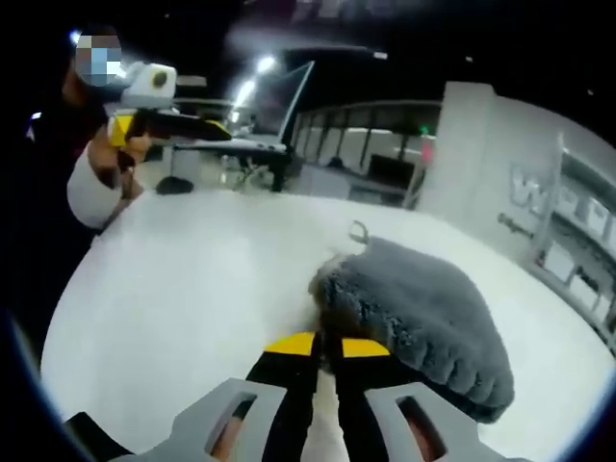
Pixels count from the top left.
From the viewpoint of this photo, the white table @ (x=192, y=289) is 0.158 m away.
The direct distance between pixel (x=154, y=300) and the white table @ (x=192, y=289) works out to 0.041 m.
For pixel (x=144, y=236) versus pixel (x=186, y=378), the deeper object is pixel (x=144, y=236).
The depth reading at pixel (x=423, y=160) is 2.293 m.
